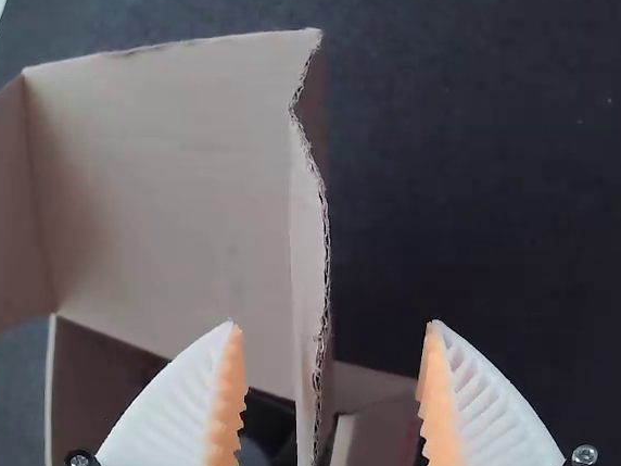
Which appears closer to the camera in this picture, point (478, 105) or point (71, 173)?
point (71, 173)

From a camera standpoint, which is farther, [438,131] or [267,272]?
[438,131]

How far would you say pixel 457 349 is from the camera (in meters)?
0.14

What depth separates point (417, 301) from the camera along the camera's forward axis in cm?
28.3

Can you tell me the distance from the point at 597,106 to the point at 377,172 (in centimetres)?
11.9

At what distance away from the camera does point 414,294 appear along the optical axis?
0.932 ft

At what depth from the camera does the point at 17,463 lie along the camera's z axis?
0.43m

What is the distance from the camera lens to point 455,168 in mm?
281

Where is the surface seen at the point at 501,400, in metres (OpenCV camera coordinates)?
(0.040, 0.035, 0.116)

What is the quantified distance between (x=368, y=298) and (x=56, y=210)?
6.26 inches

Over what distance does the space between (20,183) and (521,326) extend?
0.25 m

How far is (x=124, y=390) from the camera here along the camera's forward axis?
326 mm

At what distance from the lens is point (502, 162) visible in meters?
0.27

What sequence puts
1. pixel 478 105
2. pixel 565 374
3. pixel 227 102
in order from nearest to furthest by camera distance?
1. pixel 227 102
2. pixel 565 374
3. pixel 478 105

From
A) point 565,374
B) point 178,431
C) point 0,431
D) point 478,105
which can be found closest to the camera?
point 178,431

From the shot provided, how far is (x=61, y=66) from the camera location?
0.766ft

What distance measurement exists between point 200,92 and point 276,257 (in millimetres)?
62

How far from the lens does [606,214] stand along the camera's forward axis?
0.24 metres

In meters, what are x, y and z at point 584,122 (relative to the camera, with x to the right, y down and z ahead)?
(0.129, -0.053, 0.252)

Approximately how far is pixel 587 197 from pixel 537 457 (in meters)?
0.18

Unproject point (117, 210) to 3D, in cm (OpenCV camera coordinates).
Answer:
(-7.9, -1.0, 23.5)

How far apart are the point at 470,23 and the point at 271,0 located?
131 mm

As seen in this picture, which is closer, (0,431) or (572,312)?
(572,312)
